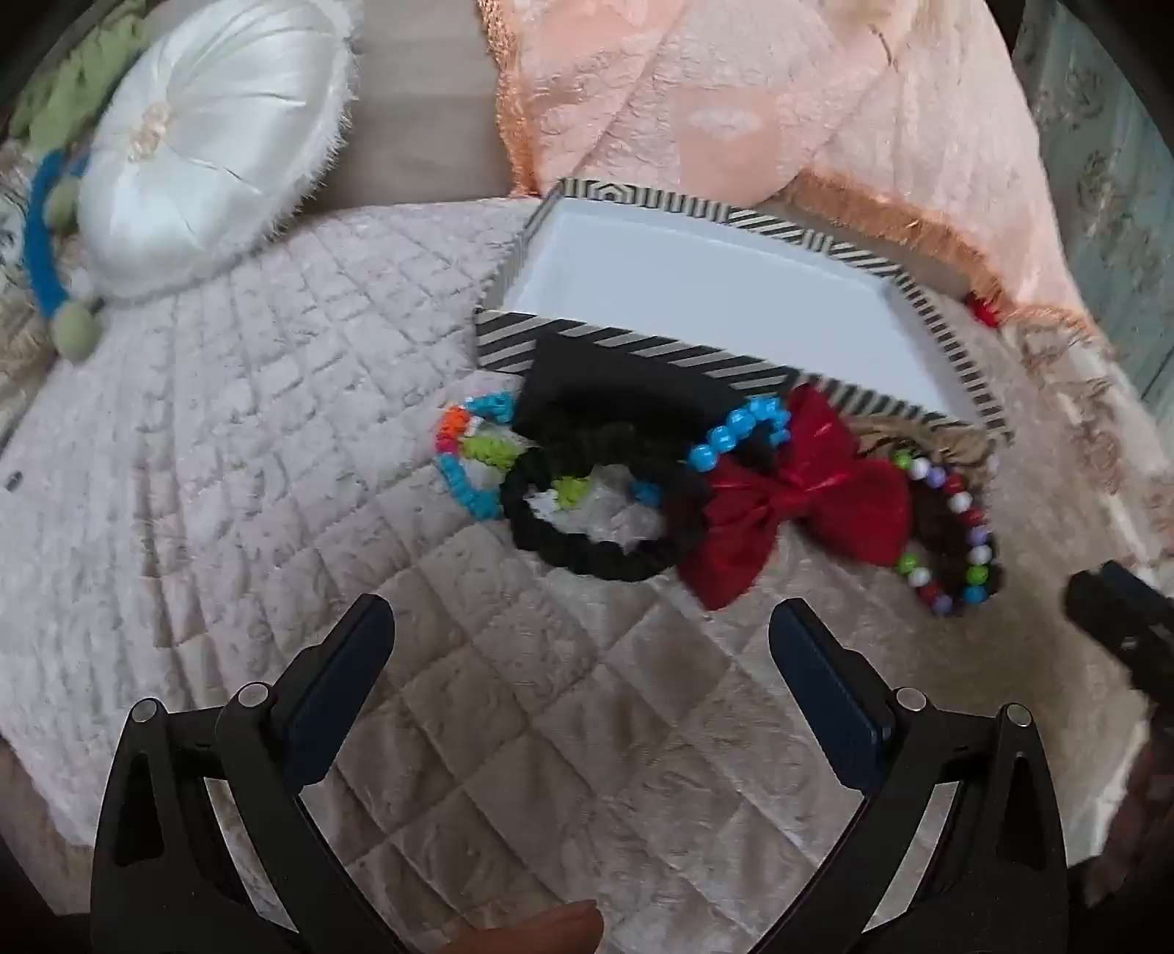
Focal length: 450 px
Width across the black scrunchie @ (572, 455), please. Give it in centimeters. ~7 centimeters
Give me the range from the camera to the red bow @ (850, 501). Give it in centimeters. ~16 centimeters
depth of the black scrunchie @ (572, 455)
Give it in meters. ~0.16 meters
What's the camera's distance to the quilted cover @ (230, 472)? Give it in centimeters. ~17 centimeters
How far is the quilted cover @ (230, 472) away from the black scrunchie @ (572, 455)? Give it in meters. ~0.17 meters
